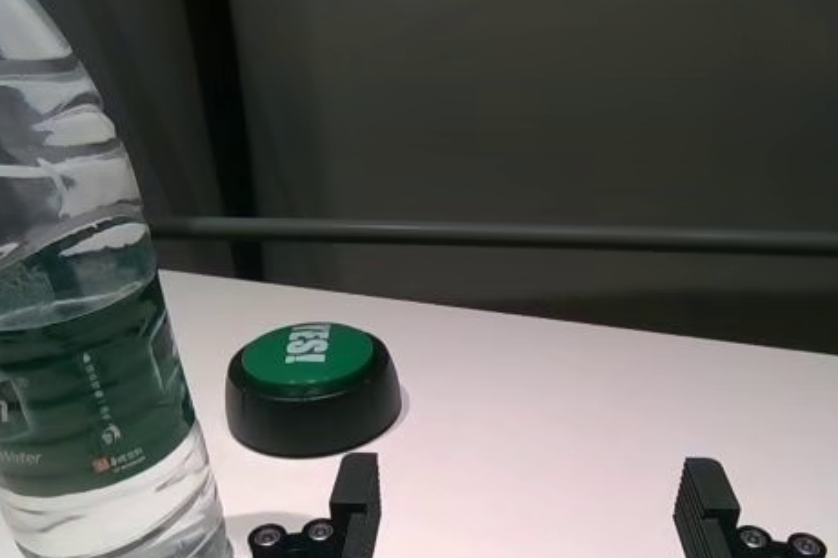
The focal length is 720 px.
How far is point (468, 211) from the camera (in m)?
0.930
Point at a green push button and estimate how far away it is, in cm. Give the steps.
Pixel: (315, 386)
Endpoints: (226, 396), (398, 383)
Size in the image = √((398 - 226)² + (396 - 383)²) = 172 px
Actual size ≈ 8.2 cm
Depth = focal length × actual size / size in the image = 720 × 8.2 / 172 = 34.3 cm
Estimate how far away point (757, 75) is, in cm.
77.7
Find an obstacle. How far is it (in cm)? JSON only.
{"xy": [51, 308], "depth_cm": 17.1}
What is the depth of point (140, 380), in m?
0.193
